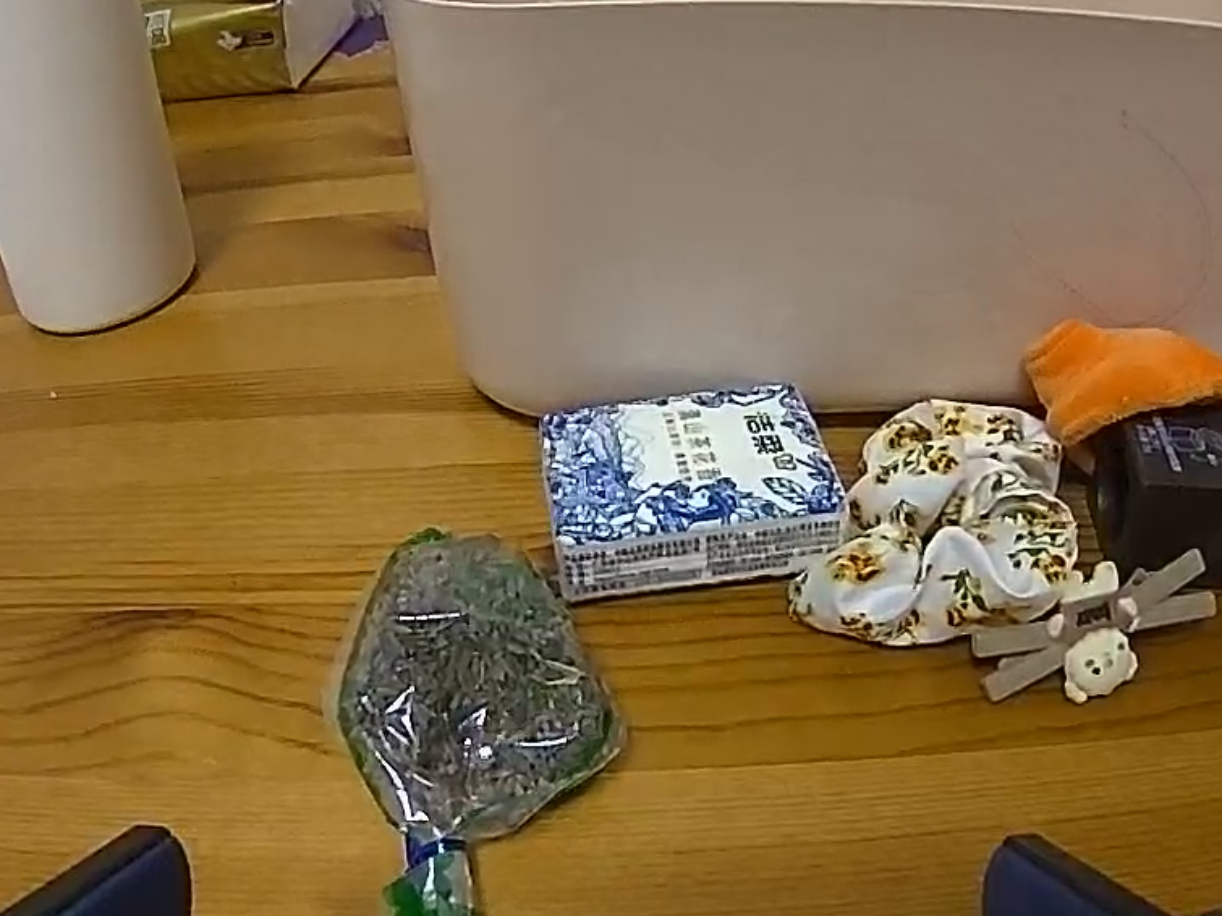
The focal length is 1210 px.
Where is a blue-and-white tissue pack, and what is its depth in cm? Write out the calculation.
Position in the image: (711, 486)
Opposite edges: (548, 507), (836, 471)
Apparent size = sqrt((836 - 548)^2 + (507 - 471)^2) = 290 px
Physical size ≈ 6.0 cm
Distance from the camera = focal length * physical size / apparent size = 1210 * 6.0 / 290 = 25.0 cm
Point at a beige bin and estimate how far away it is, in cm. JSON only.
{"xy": [818, 114], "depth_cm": 22.6}
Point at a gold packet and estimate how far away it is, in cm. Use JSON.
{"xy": [243, 12], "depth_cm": 46.0}
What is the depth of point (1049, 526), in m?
0.227
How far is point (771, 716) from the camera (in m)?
0.232
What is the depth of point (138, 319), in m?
0.353
